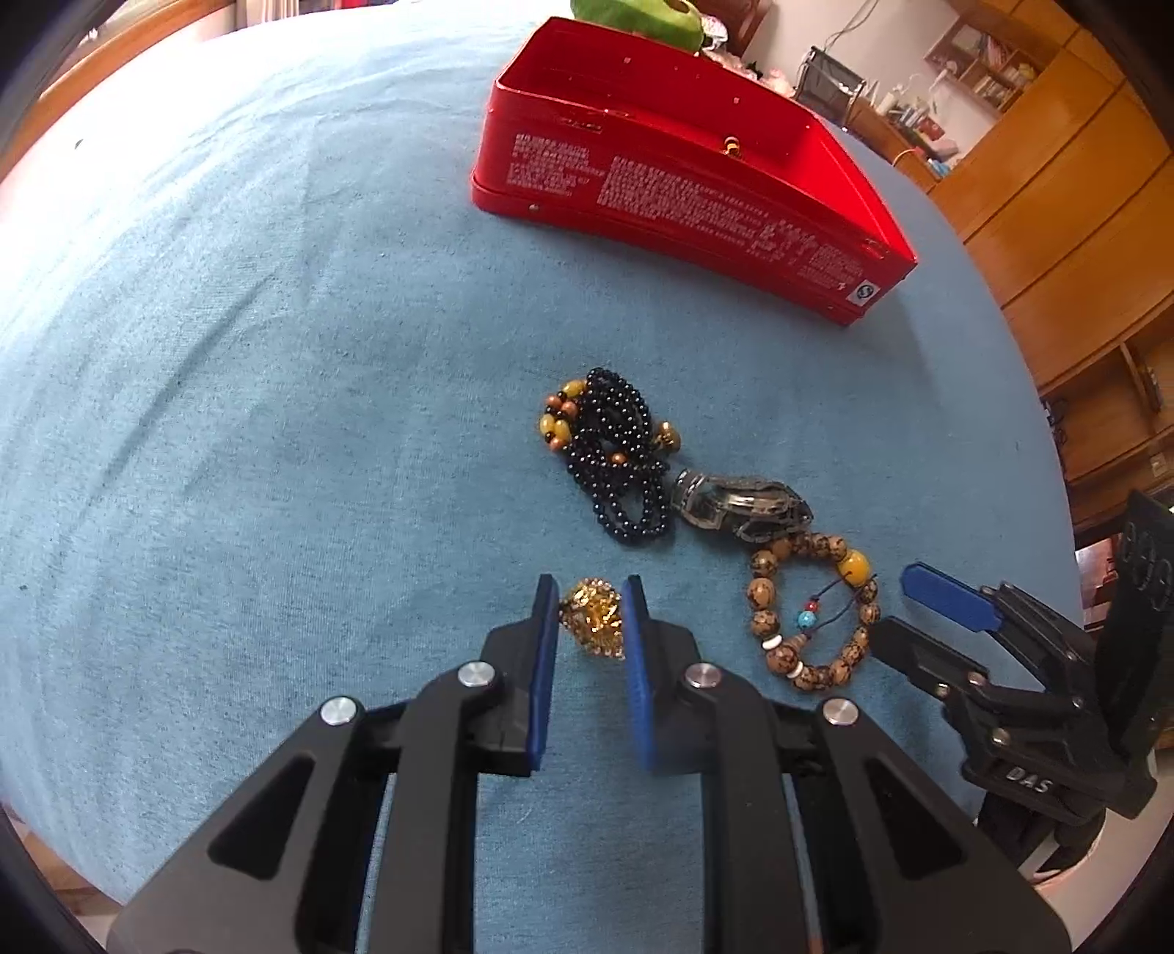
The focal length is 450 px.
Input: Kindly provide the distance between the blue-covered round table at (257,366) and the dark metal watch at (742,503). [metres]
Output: My estimate is 0.188 m.
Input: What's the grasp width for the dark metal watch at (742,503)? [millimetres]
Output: 22 mm wide.
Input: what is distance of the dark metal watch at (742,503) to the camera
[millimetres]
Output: Approximately 153 mm.
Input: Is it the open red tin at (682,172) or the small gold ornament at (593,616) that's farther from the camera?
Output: The open red tin is deeper.
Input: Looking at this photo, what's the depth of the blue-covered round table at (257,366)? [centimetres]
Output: About 13.3 cm.
